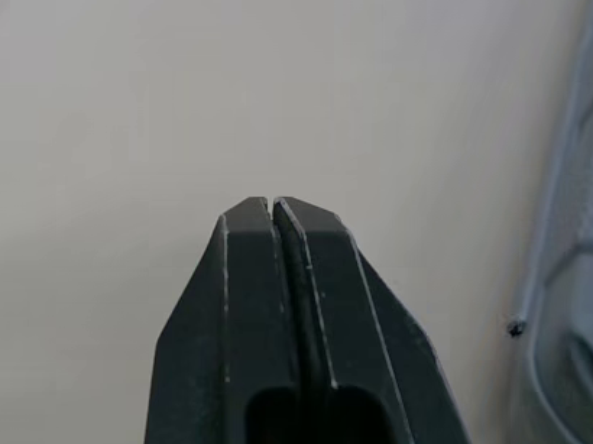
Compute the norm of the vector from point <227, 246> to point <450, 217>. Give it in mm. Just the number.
64
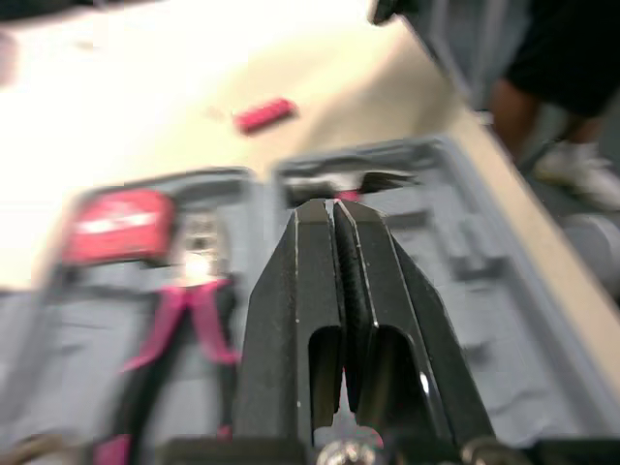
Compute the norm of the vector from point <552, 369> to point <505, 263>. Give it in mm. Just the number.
51
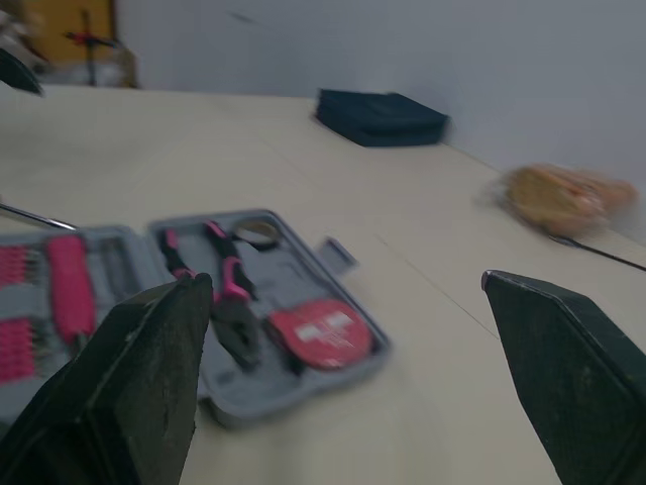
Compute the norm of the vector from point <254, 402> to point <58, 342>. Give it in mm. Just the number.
117
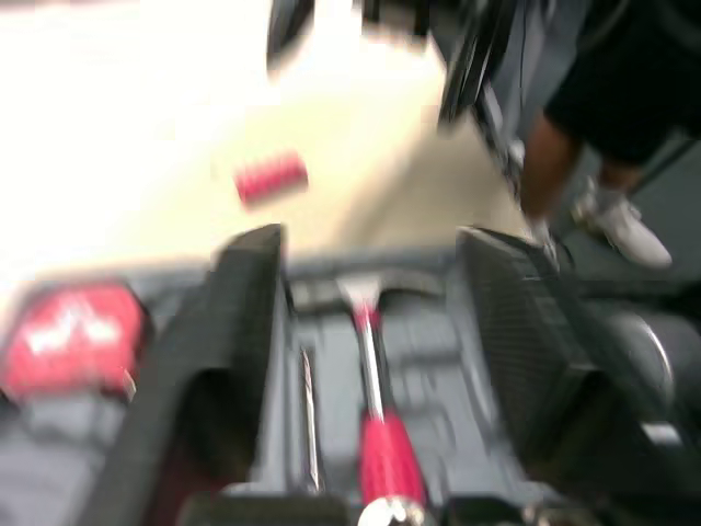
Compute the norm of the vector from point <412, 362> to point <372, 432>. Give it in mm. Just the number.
43
